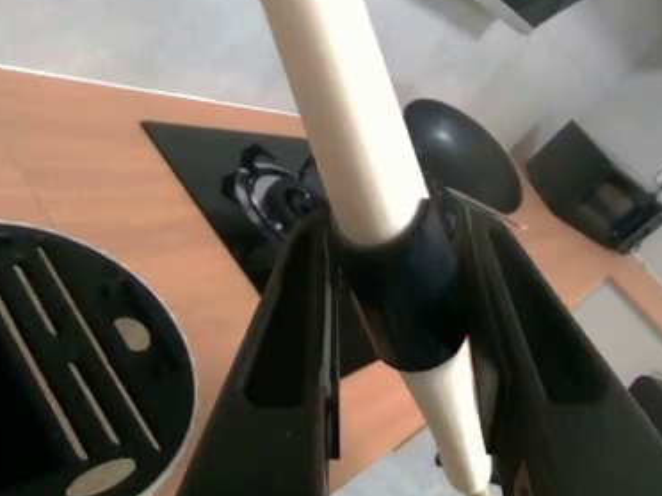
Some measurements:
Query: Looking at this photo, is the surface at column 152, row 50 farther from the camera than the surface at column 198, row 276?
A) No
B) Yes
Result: B
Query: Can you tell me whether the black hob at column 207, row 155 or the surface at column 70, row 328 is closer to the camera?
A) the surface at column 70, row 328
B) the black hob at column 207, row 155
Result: A
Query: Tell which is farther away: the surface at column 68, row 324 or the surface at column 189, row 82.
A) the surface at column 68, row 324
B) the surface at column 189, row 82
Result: B
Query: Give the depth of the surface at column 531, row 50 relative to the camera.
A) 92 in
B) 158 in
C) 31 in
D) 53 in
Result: D
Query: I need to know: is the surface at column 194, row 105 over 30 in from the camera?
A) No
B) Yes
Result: B
